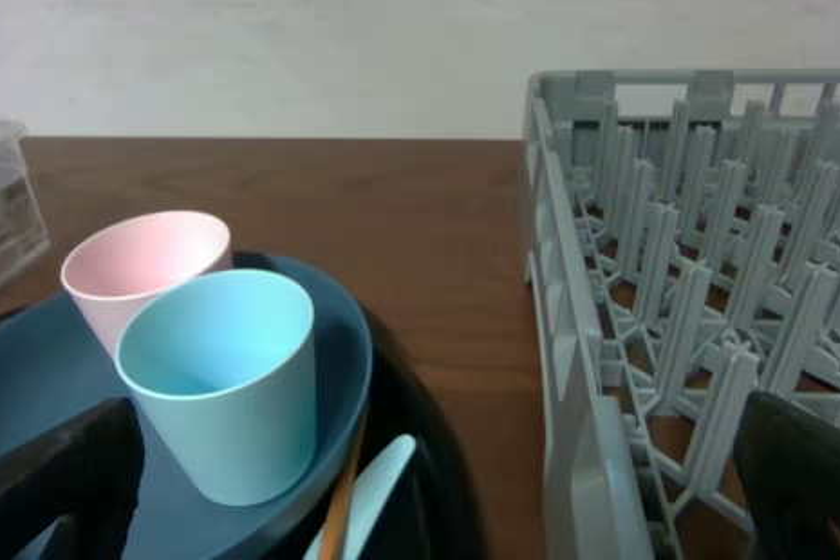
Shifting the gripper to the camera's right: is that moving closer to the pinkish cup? no
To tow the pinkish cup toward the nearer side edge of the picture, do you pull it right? no
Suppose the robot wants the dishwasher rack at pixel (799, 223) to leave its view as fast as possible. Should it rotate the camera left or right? left
